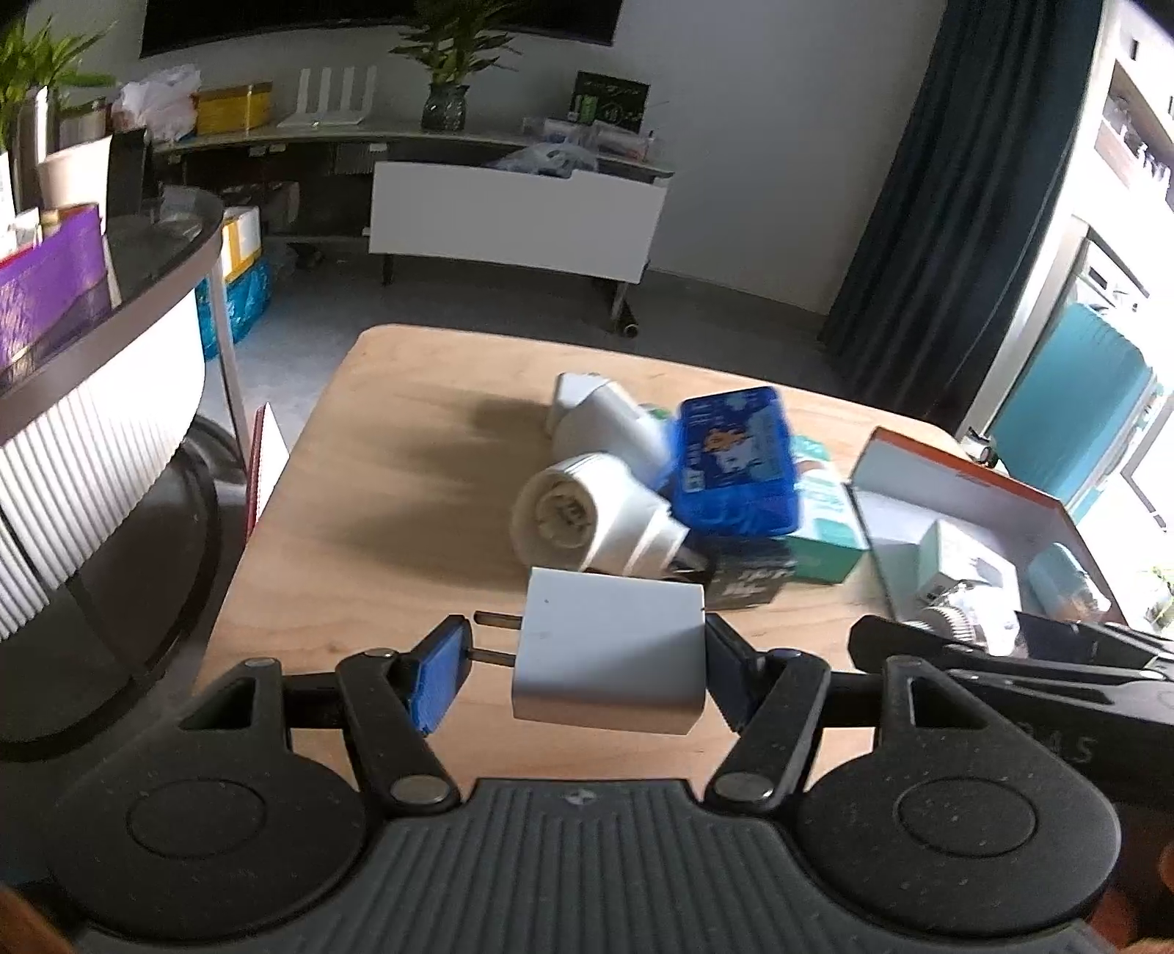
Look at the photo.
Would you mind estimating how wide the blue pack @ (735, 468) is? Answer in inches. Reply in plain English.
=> The blue pack @ (735, 468) is approximately 2.2 inches in width.
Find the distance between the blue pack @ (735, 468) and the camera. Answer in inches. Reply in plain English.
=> In this image, the depth of the blue pack @ (735, 468) is roughly 9.7 inches.
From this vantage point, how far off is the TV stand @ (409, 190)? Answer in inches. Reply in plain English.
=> By my estimate, the TV stand @ (409, 190) is 35.8 inches from the camera.
